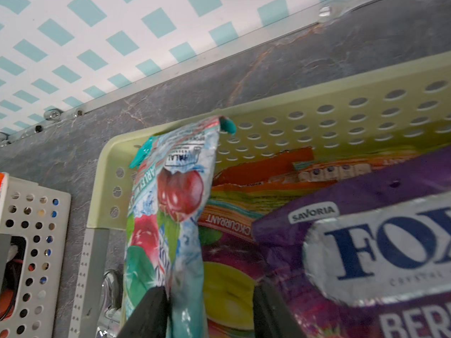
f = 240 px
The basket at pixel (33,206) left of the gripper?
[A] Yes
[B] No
[A]

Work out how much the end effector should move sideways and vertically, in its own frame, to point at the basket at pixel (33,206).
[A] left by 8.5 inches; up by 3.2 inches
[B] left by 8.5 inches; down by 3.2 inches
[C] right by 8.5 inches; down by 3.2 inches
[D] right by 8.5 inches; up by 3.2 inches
[B]

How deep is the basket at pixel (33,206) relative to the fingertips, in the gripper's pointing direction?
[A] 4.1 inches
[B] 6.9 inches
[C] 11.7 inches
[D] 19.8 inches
[B]

